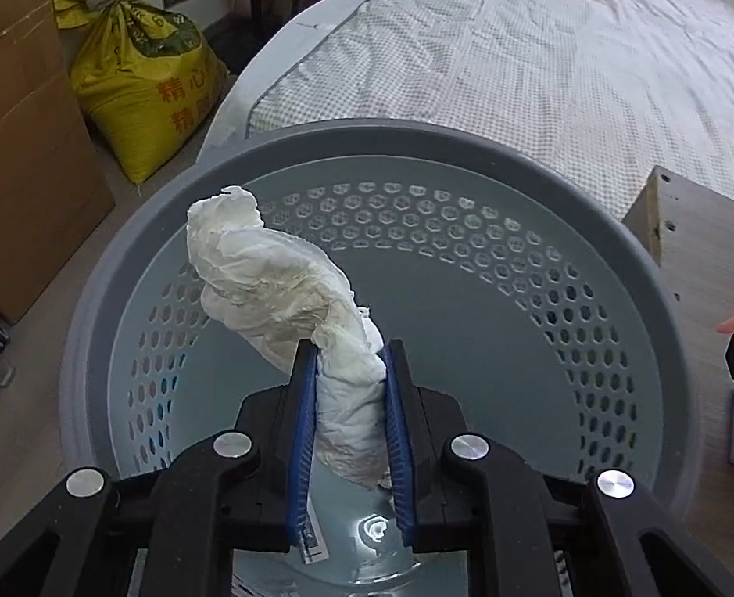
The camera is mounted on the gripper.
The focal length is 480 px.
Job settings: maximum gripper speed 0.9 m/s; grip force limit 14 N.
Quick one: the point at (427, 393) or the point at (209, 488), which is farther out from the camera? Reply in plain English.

For the point at (209, 488) versus the point at (427, 393), the deeper object is the point at (427, 393).

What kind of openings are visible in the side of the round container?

The side has rows of small, roughly hexagonal holes.

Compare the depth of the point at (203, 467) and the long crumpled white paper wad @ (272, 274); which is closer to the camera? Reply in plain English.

Between the point at (203, 467) and the long crumpled white paper wad @ (272, 274), the one closer to the camera is the point at (203, 467).

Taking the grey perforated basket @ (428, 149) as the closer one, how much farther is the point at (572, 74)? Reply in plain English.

The distance from the camera to the point at (572, 74) exceeds that to the grey perforated basket @ (428, 149) by 27.0 cm.

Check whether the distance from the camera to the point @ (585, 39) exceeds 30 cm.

yes

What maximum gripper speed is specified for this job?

0.9 m/s

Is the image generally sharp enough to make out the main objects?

Yes, reasonably sharp.

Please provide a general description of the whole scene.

A two-jawed gripper holds a crumpled white item above a large round grey basket. Behind the basket is a surface covered with a light checked cloth, with a yellow sack and a brown box to the left. A wooden piece of furniture or board stands on the right.

